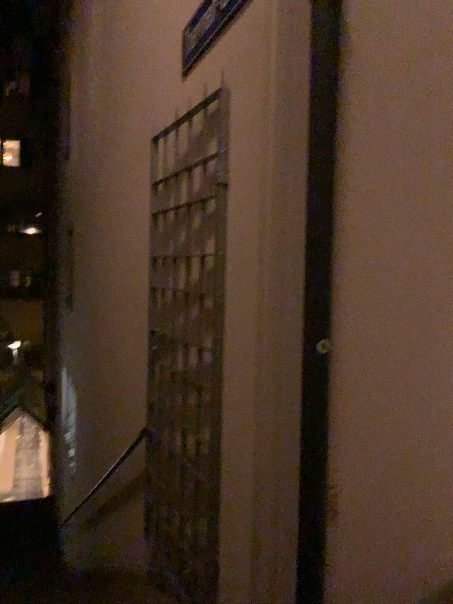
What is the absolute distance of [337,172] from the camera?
5.71 feet

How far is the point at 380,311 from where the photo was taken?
1.93 meters

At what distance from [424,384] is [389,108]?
1144mm

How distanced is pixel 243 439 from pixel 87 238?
3.32 metres

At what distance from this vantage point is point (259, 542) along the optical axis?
1.54 metres

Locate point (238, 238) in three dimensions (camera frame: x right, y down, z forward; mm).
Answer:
(42, -186, 1638)

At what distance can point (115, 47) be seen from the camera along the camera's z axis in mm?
3971

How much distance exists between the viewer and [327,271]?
1671 mm

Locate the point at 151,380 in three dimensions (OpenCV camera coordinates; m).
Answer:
(-0.40, 0.46, 2.72)

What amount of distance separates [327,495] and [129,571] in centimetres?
188

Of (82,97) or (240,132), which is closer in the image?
(240,132)

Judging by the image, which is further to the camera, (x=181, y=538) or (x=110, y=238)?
(x=110, y=238)

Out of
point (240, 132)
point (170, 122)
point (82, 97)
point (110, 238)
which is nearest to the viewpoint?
point (240, 132)

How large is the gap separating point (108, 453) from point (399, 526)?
251 cm

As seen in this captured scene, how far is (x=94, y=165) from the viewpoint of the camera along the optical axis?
441 cm

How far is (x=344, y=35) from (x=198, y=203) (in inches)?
31.5

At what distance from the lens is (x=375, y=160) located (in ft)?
6.13

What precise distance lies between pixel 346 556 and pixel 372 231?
3.99 feet

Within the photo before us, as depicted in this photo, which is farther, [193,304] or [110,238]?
[110,238]

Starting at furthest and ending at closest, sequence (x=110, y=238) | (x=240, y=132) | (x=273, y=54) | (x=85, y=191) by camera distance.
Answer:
1. (x=85, y=191)
2. (x=110, y=238)
3. (x=240, y=132)
4. (x=273, y=54)

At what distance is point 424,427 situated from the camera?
2178 mm

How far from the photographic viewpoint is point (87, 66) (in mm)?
4883

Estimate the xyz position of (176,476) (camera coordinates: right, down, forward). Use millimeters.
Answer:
(-219, 817, 2266)
